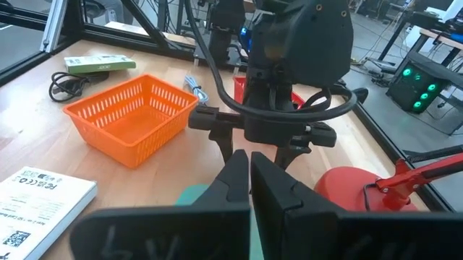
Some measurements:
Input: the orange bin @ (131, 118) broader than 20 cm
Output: No.
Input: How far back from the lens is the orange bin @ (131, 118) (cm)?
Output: Approximately 38.8 cm.
